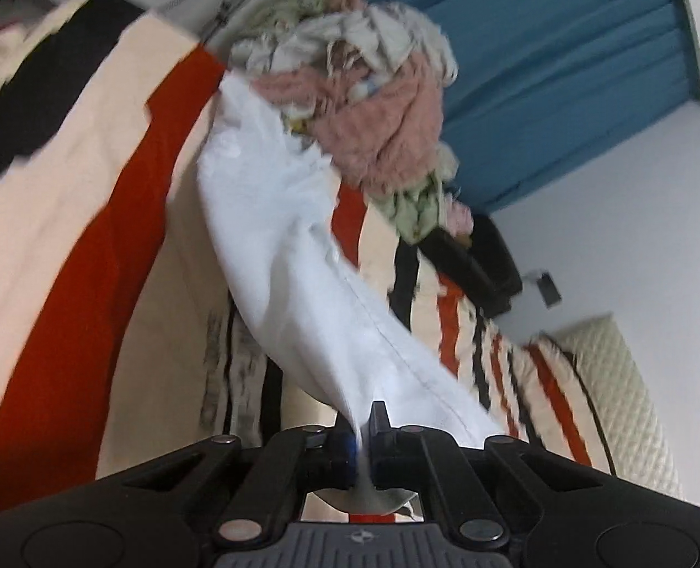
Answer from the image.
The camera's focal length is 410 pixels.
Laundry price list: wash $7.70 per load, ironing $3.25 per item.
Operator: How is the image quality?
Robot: Soft and slightly blurry, with dim indoor light.
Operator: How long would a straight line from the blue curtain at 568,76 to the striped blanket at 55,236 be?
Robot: about 2.16 metres
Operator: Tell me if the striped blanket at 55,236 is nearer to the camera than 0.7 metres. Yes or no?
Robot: yes
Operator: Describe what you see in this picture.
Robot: A black gripper holds a white cloth over a striped cover in cream, red and black, with a pile of crumpled fabrics and a blue curtain behind it.
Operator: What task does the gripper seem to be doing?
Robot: It seems to be picking up or handling a piece of white cloth.
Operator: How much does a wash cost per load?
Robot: A wash costs $7.70 per load.
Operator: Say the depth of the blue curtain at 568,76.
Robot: about 1.66 metres
